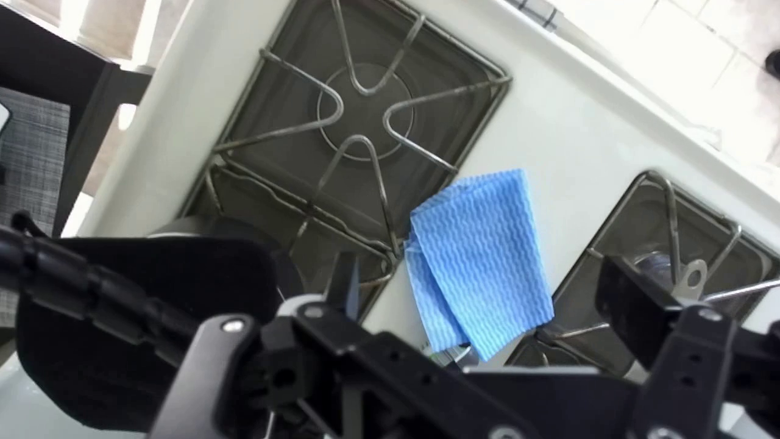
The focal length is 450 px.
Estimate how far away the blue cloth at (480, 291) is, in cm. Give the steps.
Physical size ≈ 18.0 cm
Opposite edges: (457, 181), (494, 353)
Size in the image = √((494 − 457)² + (353 − 181)²) = 176 px
Depth = focal length × physical size ÷ size in the image = 450 × 18.0 ÷ 176 = 46.0 cm
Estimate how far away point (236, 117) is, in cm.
43.0
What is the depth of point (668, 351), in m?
0.092
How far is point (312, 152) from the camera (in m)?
0.448
